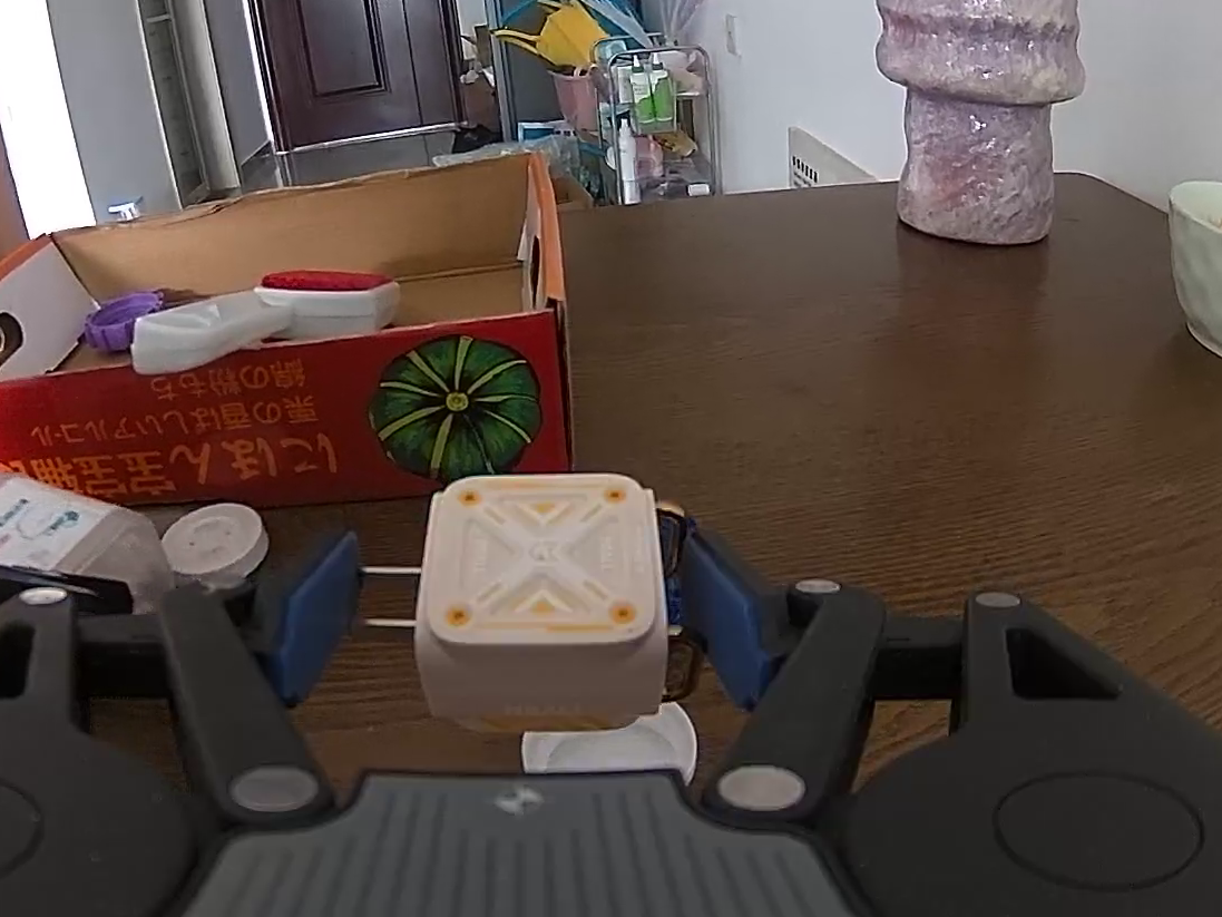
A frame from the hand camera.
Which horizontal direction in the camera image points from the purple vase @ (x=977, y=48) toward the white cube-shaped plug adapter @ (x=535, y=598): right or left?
left
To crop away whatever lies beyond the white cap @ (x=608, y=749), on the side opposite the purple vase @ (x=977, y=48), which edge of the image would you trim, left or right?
left
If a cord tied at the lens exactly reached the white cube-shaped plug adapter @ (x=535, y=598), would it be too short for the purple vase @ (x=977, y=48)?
yes
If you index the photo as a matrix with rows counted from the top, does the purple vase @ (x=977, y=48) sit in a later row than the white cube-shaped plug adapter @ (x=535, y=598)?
no
